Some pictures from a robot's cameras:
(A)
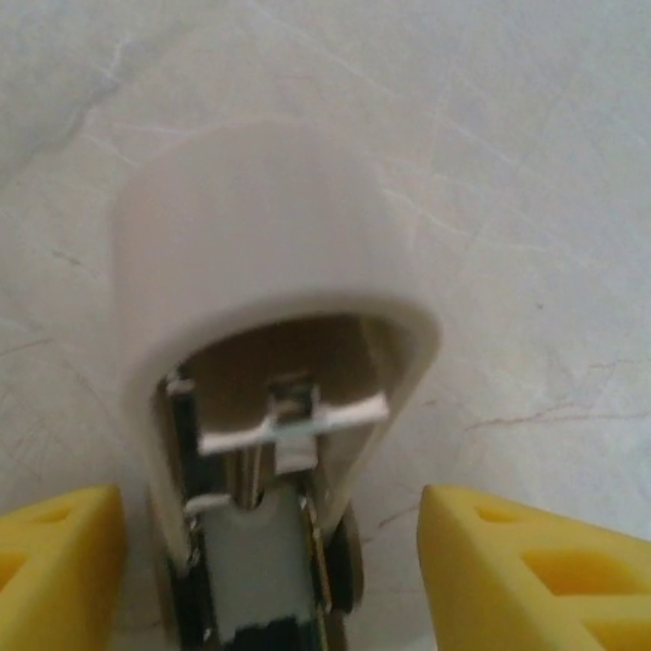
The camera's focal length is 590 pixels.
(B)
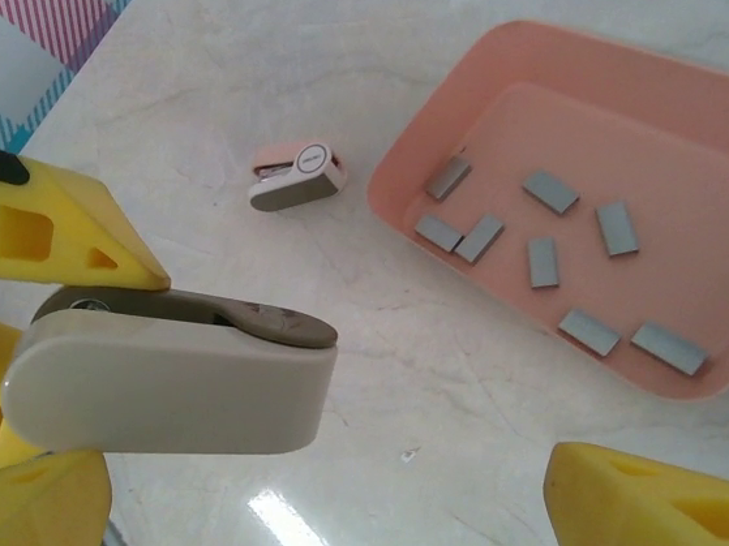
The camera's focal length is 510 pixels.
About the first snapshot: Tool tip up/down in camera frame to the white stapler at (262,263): up
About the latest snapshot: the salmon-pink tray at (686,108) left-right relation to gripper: right
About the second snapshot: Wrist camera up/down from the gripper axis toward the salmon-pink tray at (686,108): up
